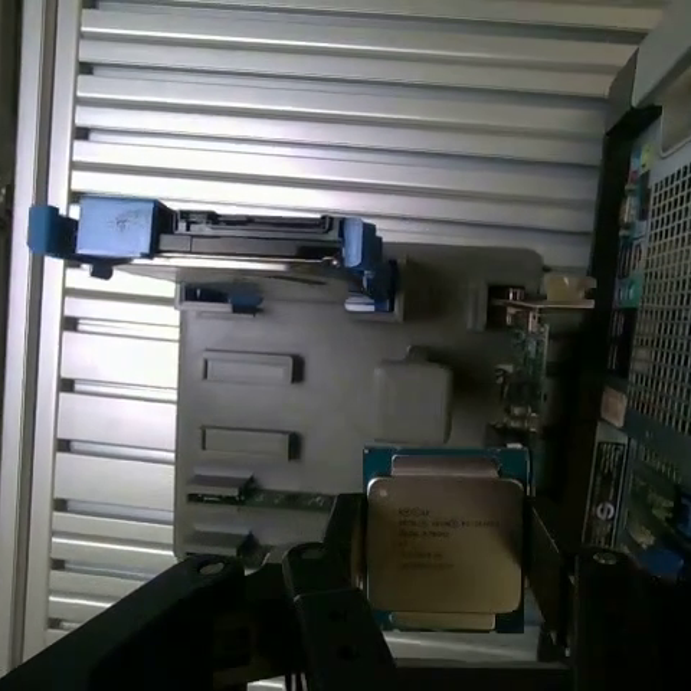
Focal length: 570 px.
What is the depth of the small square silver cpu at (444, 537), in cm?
13.4
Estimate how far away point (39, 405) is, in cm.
36.5
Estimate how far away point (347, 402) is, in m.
0.342
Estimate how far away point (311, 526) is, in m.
0.342
